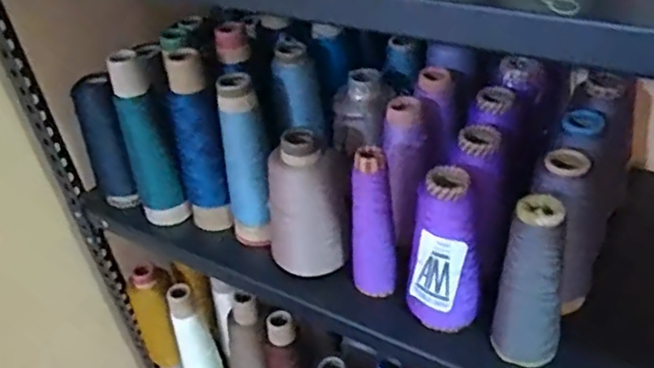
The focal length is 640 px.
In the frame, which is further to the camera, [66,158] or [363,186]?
[66,158]

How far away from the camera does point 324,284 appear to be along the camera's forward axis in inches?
29.85

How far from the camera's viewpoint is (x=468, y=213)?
58.1 centimetres

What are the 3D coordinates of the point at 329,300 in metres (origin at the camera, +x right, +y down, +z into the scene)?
(0.002, 0.140, 0.775)

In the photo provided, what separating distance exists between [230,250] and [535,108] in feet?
1.35

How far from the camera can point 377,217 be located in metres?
0.65

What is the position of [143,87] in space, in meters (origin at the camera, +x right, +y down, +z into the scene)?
(-0.210, -0.111, 0.734)

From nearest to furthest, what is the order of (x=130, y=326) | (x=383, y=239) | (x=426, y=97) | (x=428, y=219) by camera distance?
(x=428, y=219), (x=383, y=239), (x=426, y=97), (x=130, y=326)

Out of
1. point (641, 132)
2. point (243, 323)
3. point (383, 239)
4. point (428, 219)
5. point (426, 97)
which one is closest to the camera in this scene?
point (428, 219)

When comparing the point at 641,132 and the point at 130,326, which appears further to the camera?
the point at 130,326

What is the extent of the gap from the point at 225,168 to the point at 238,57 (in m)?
0.13

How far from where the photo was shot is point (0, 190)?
2.900 ft

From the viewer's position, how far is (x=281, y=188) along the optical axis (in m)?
0.66

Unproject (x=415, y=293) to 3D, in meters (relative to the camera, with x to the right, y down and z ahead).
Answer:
(0.088, 0.109, 0.641)

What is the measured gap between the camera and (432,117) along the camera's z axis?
741 millimetres

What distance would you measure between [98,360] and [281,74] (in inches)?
28.39

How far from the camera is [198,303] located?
999mm

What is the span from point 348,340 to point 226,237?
263 millimetres

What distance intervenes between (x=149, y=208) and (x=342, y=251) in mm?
278

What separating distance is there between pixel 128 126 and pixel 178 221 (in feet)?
0.45

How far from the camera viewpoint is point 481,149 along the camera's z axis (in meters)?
0.62

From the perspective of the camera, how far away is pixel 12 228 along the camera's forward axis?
0.93m
